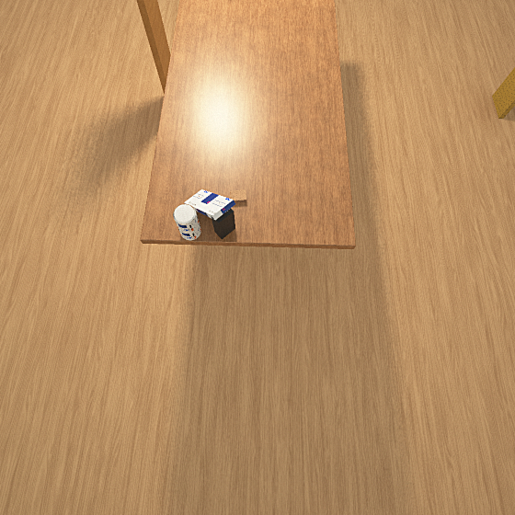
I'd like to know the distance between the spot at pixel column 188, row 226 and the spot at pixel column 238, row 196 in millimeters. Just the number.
224
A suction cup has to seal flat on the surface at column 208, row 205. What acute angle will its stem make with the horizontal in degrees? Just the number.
50
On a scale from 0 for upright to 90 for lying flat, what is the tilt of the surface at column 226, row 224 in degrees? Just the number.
0
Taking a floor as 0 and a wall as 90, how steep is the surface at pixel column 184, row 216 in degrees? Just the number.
1
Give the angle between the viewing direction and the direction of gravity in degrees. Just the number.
22
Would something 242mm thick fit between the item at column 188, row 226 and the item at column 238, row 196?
No.
